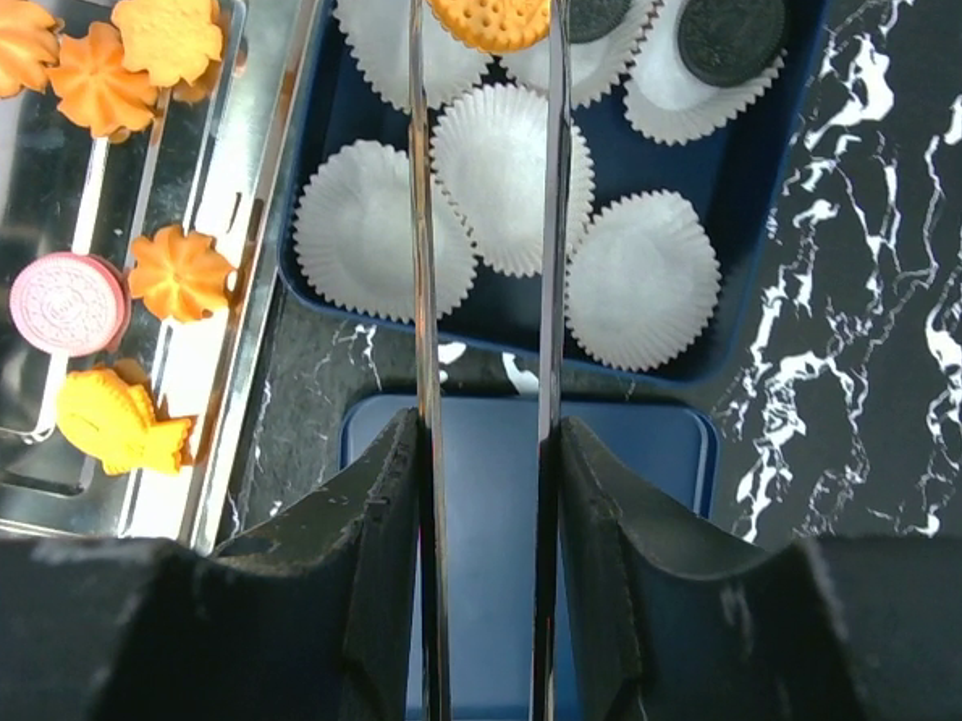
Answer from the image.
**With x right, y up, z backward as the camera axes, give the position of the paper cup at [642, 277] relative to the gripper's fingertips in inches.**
[2.7, 2.0, -5.9]

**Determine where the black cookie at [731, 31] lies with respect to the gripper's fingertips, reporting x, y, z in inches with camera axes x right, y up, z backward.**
[3.9, 6.0, -4.6]

